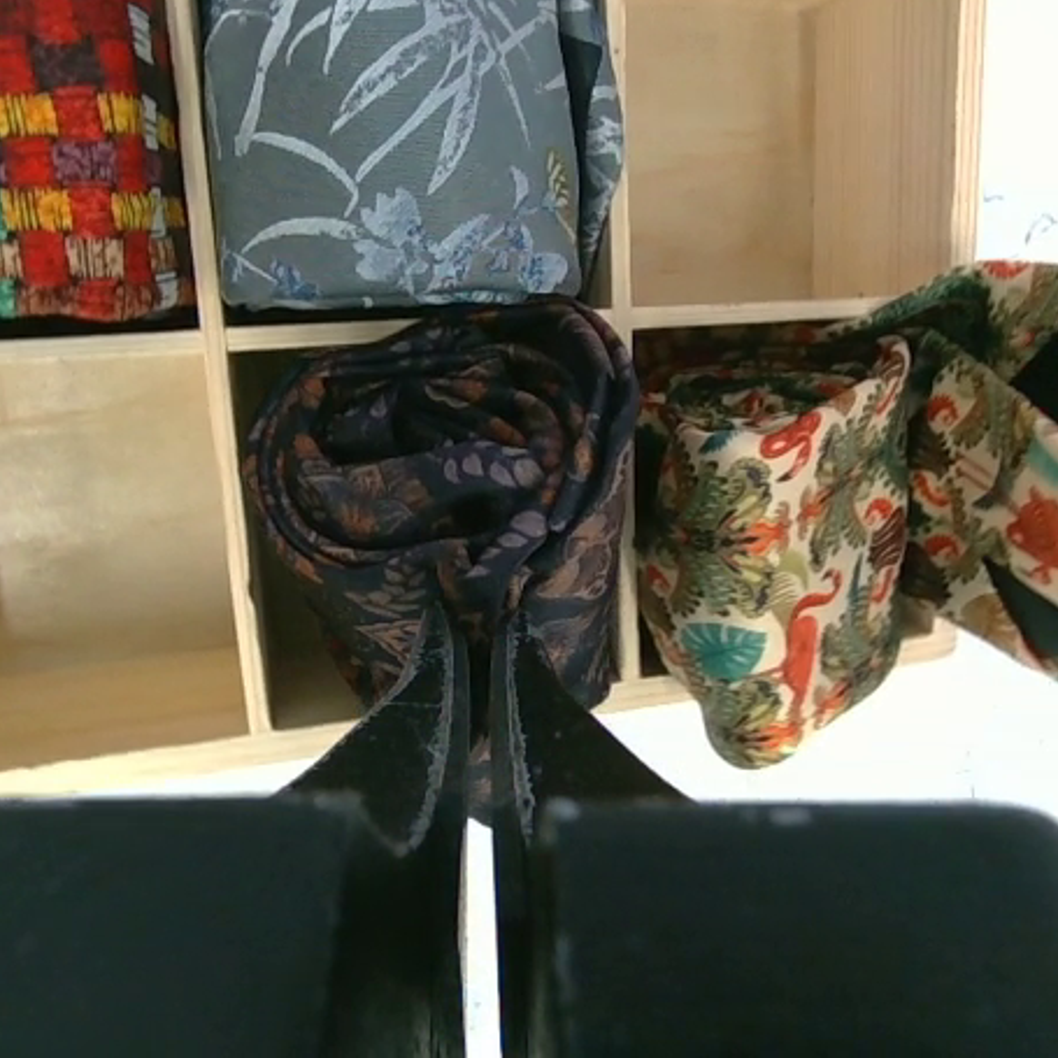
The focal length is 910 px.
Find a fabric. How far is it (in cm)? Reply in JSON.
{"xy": [410, 94], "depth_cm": 13.4}
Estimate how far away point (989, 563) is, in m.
0.166
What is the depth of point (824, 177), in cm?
23.4
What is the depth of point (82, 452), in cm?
20.7
